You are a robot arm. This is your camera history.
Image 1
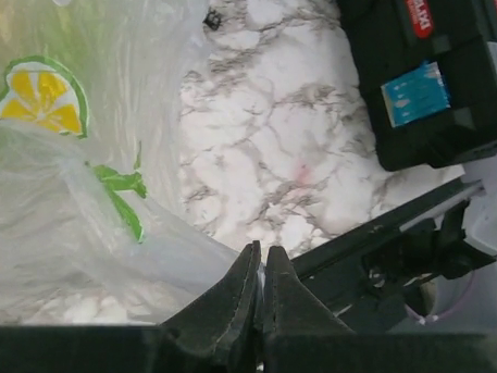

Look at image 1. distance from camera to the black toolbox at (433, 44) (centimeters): 55.1
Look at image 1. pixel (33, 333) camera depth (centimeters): 3.4
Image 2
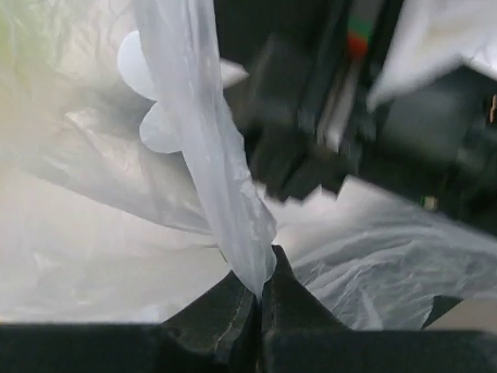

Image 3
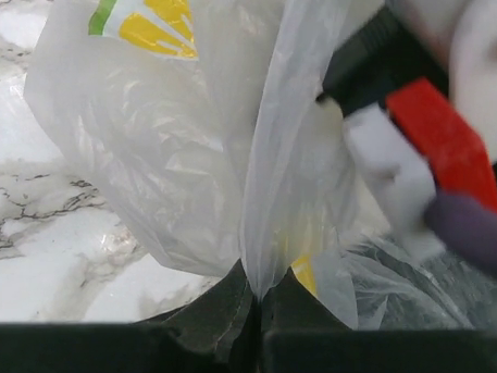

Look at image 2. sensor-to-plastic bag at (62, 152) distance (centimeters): 28.1
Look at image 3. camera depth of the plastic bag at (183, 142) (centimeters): 25.5
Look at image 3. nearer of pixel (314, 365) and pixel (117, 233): pixel (314, 365)
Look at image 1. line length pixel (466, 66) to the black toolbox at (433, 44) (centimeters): 5.3
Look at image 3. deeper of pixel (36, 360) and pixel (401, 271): pixel (401, 271)
